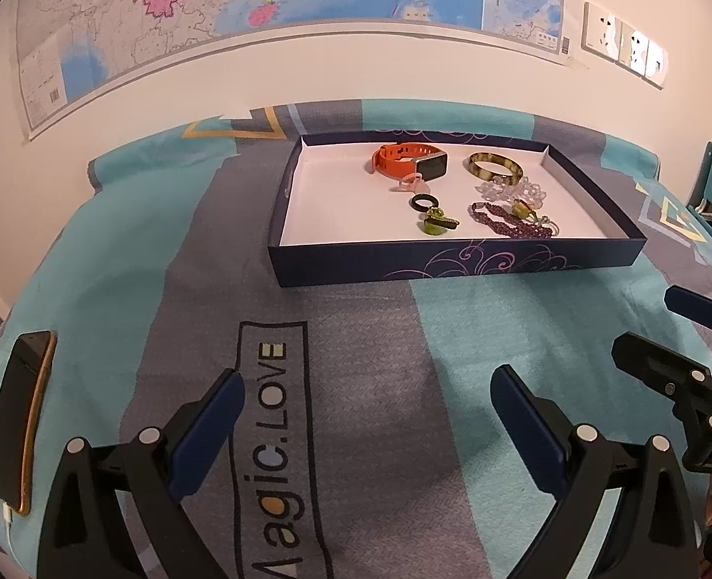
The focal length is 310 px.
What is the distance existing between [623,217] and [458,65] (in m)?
0.278

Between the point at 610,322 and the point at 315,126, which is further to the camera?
the point at 315,126

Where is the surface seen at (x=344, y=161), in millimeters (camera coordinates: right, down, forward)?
(-12, -129, 293)

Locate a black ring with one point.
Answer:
(424,203)

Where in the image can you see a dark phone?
(20,419)

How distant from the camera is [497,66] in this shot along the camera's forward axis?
301mm

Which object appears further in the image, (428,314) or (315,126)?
(315,126)

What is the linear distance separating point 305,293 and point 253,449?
3.74 inches

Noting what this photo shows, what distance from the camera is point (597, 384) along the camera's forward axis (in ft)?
0.422

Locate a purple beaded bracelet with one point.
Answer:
(508, 223)

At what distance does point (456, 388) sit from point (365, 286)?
0.264 ft

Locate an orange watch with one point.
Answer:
[409,160]

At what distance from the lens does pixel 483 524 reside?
3.63 inches

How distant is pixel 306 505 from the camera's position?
0.102 m

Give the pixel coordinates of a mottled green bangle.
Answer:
(495, 167)

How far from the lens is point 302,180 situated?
269 millimetres

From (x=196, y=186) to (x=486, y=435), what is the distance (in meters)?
0.334

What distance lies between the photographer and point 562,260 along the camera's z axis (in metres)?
0.180

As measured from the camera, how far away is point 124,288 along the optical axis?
0.608 feet

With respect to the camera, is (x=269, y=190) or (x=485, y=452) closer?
(x=485, y=452)

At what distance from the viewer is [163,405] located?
130 mm

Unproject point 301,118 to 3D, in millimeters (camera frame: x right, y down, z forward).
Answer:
(-70, -212, 336)

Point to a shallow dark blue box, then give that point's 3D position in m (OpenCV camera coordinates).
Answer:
[464, 259], at (0.064, -0.018, 0.174)
